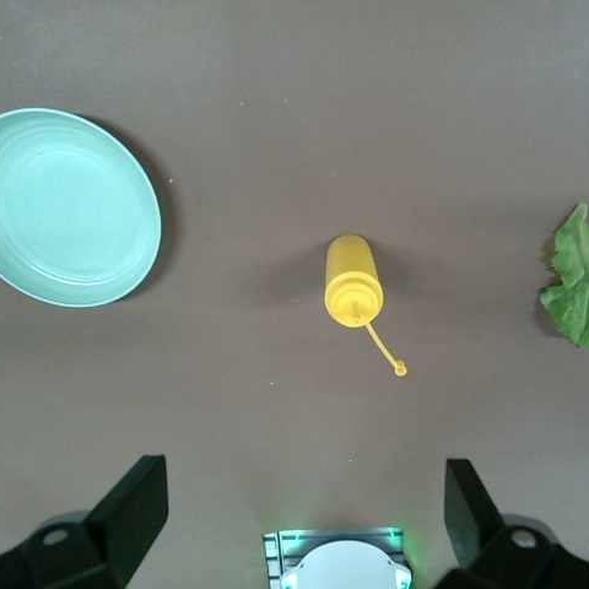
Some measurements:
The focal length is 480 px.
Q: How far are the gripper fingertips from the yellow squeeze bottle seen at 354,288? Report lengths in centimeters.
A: 22.1
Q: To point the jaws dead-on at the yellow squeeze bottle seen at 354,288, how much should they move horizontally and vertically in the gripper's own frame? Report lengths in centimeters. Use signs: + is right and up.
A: [2.2, 4.1]
